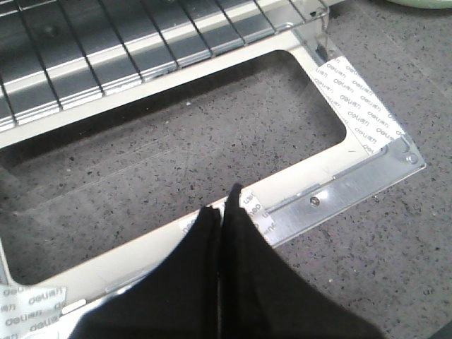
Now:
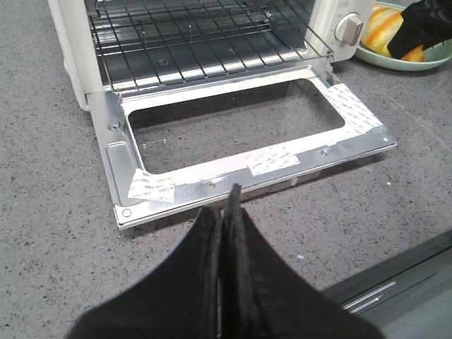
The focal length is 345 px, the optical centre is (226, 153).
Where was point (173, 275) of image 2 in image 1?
on the gripper
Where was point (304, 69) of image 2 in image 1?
[283, 33]
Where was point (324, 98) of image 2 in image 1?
[313, 85]
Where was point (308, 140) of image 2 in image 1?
[288, 177]
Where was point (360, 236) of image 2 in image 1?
hidden
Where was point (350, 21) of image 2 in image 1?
out of view
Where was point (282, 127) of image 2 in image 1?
[250, 132]
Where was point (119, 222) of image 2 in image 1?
out of view
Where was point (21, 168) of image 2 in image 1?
out of view
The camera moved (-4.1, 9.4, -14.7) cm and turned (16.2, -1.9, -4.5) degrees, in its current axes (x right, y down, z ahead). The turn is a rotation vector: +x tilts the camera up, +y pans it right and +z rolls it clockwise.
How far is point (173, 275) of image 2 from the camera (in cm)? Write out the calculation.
Same point in image 1: it moves with the camera, so can't triangulate
Estimated depth ≈ 7.5 cm
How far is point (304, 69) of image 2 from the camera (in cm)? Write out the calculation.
Same point in image 1: (283, 33)
Lens distortion: small
Without the rotation = (283, 33) rotated by (-16.2, 1.9, 4.5) degrees = (297, 140)
Shift in y = 140 - 69 = 71 px
Pixels from centre = 140 - 153 = -13 px
Depth = (focal length × move down - pixels from centre × move ahead) / shift = (345 × 9.4 - (-13) × (-14.7)) / 71 = (3243 - 191.1) / 71 = 3051.9 / 71 = 43.0 cm
